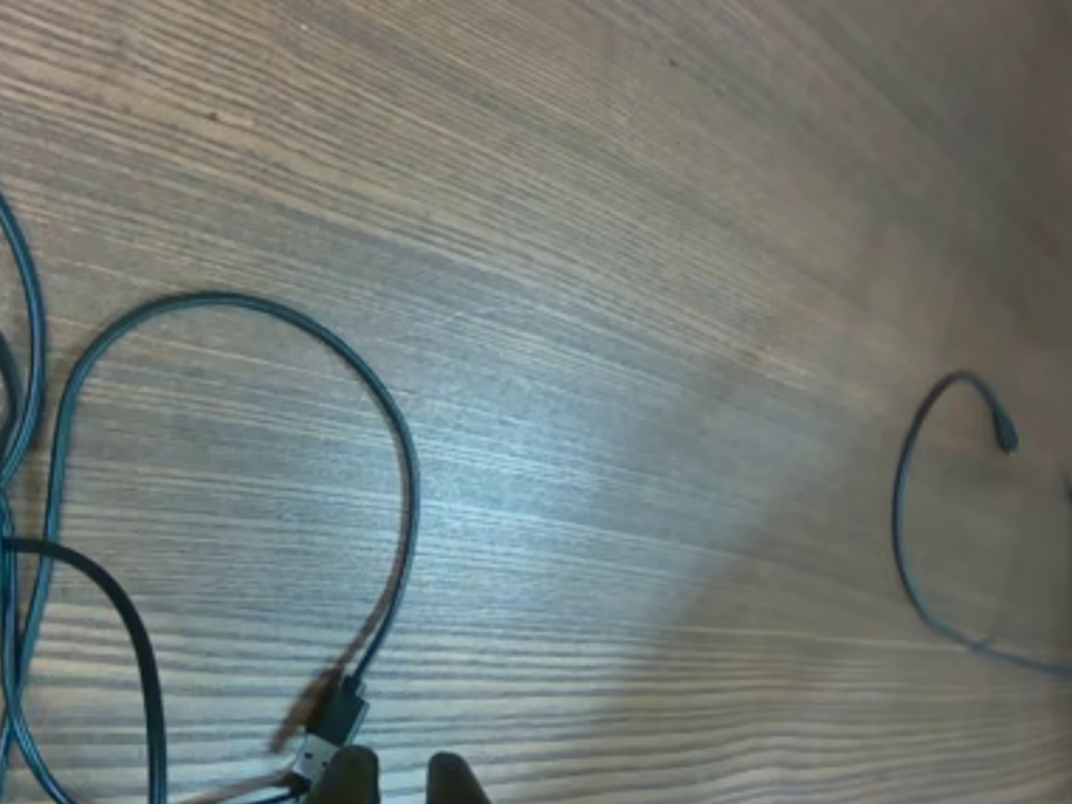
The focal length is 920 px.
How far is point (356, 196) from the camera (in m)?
0.276
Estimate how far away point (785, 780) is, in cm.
48.2
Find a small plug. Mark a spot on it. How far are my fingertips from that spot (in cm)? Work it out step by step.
Where the fingertips would meet: at (401, 795), depth ≈ 9.5 cm
Small plug: at (342, 709), depth ≈ 29.4 cm
Forward = object depth − fingertip depth = 29.4 − 9.5 = 19.9 cm
Right of the fingertips ≈ -2.1 cm
Down from the fingertips ≈ 4.3 cm
Distance = √(forward² + right² + down²) = √(19.9² + (-2.1)² + 4.3²) = 20.5 cm
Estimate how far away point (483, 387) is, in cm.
31.7
